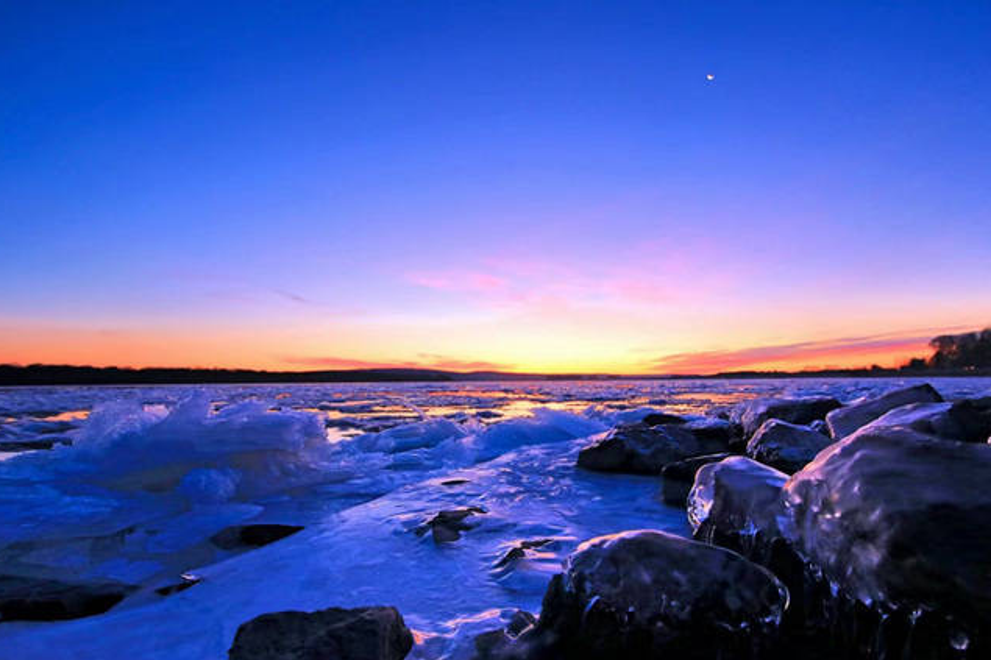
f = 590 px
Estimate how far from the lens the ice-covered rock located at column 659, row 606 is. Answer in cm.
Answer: 118.4
